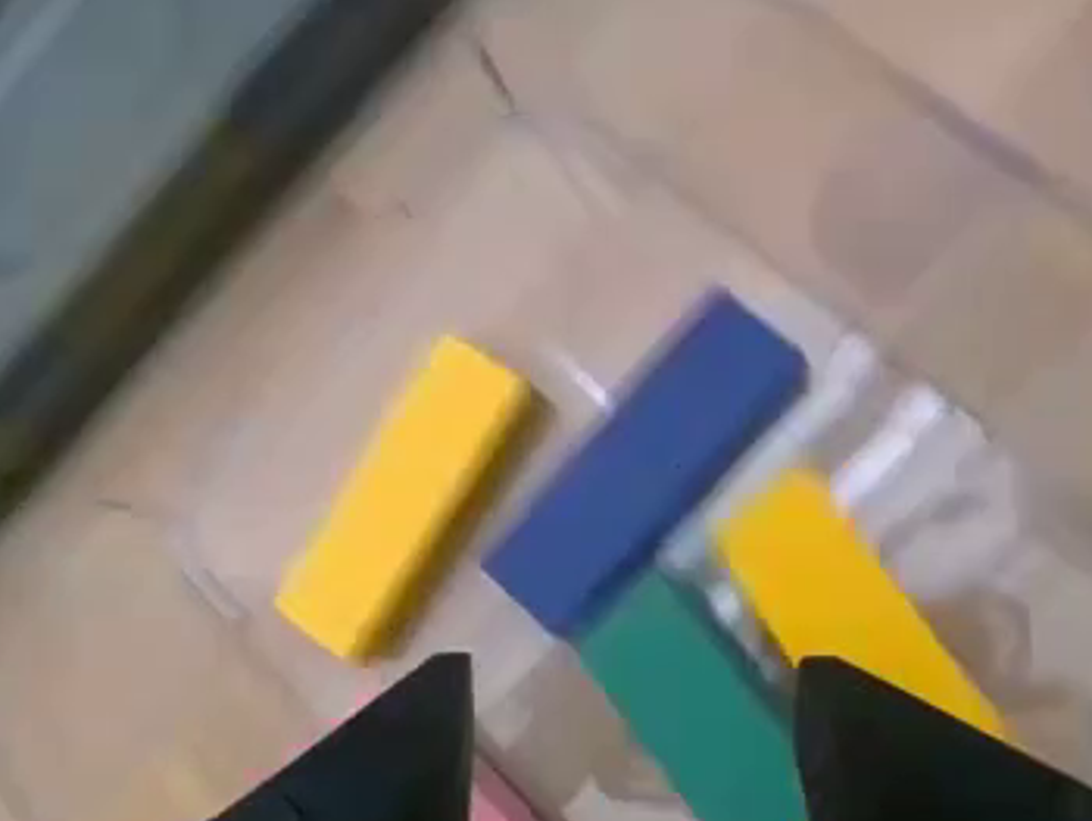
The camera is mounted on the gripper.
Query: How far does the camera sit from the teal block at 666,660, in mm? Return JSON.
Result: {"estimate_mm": 199}
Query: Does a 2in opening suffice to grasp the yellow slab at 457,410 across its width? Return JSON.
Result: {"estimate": true}
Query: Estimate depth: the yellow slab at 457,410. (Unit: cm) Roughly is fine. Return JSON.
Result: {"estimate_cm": 22}
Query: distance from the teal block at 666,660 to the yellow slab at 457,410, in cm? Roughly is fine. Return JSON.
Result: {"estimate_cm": 7}
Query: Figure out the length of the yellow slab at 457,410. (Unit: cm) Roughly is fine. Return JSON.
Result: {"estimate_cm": 7}
